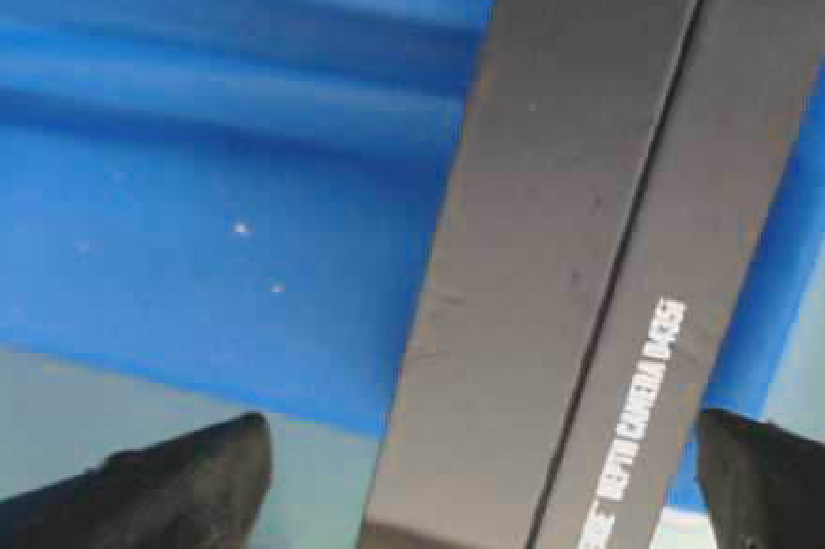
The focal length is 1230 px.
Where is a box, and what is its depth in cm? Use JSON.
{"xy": [591, 289], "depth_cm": 20.6}
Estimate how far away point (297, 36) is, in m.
0.281
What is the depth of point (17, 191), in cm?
29.9
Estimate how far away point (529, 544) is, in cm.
22.4
